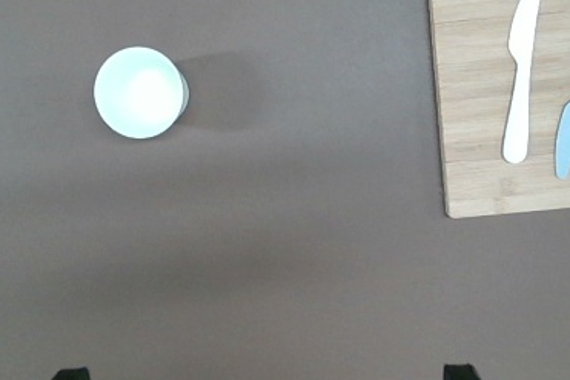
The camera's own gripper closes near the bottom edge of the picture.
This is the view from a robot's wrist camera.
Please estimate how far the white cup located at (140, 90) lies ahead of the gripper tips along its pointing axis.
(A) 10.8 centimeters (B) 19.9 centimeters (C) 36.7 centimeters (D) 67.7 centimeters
(C)
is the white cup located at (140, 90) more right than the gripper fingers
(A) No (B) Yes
(A)
